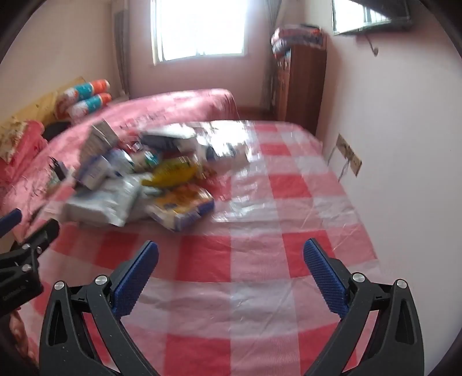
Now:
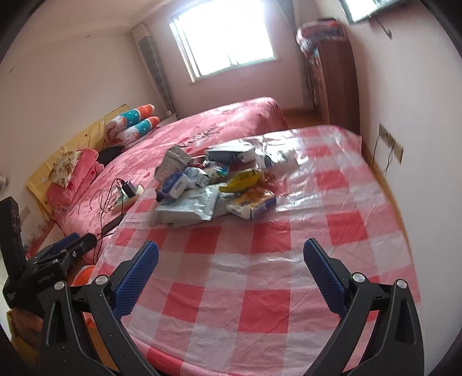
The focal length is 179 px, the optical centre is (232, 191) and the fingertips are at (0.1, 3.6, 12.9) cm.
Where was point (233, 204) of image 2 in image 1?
[155, 205]
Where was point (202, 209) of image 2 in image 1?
[113, 208]
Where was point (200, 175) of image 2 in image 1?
[122, 161]
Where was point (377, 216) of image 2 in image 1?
[349, 239]
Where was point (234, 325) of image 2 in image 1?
out of view
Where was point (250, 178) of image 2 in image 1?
[182, 172]
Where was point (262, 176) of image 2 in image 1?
[198, 171]
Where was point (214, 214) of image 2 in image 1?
[130, 217]
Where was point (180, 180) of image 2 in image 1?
[97, 165]
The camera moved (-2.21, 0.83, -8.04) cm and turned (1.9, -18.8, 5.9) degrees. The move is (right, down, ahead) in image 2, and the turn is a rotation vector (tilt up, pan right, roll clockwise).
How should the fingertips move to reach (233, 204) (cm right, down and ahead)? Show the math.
Same point in image 1: (155, 205)
Lens distortion: too large to triangulate
Estimated depth ≈ 28.8 cm
Right of the camera = (x − centre x) × depth / focal length = (233 − 232) × 28.8 / 179 = 0.2 cm
Down from the camera = (y − centre y) × depth / focal length = (204 − 191) × 28.8 / 179 = 2.1 cm
Offset = (right, down, depth) − fingertips = (0.2, 2.1, 28.8) − (0.1, 3.6, 12.9) = (0.1, -1.5, 15.9) cm
Is that point where the fingertips would close? no
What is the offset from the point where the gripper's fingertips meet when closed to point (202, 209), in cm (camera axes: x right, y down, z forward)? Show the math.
Same point in image 1: (113, 208)
Lens distortion: too large to triangulate
Estimated depth ≈ 28.8 cm
Right of the camera = (x − centre x) × depth / focal length = (202 − 232) × 28.8 / 179 = -4.8 cm
Down from the camera = (y − centre y) × depth / focal length = (209 − 191) × 28.8 / 179 = 2.9 cm
Offset = (right, down, depth) − fingertips = (-4.8, 2.9, 28.8) − (0.1, 3.6, 12.9) = (-4.9, -0.7, 15.9) cm
Is that point where the fingertips would close? no
